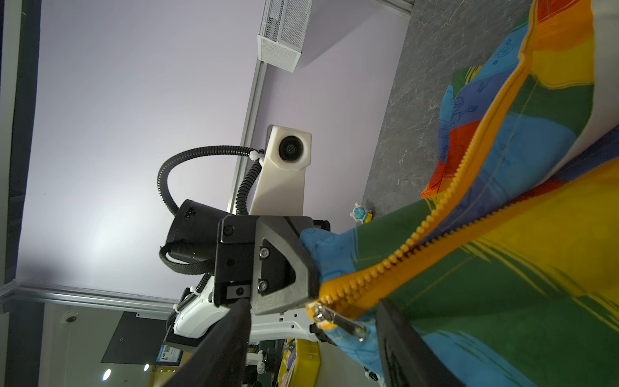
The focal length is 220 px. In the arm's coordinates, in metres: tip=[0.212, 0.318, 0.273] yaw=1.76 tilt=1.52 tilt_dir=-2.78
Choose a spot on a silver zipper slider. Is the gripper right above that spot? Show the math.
Silver zipper slider: pixel (323, 313)
Where the gripper would land: (328, 313)
Gap right in the image ≈ -0.002 m
Gap up in the image ≈ 0.000 m
Image right, in the arm's axes = (cos(yaw), sin(yaw)) = (cos(1.76), sin(1.76)) = (-0.188, 0.982)
Image up, in the arm's axes = (-sin(yaw), cos(yaw)) = (-0.982, -0.188)
Move = gap right · image right + gap up · image up = -0.002 · (-0.188, 0.982) + 0.000 · (-0.982, -0.188) = (0.000, -0.002) m
Target = tip + move = (0.212, 0.318) + (0.000, -0.002) = (0.212, 0.316) m
Length of the move = √(0.000² + (-0.002)²) = 0.002 m
Lined up (within 0.02 m)? 0.002 < 0.02, so yes
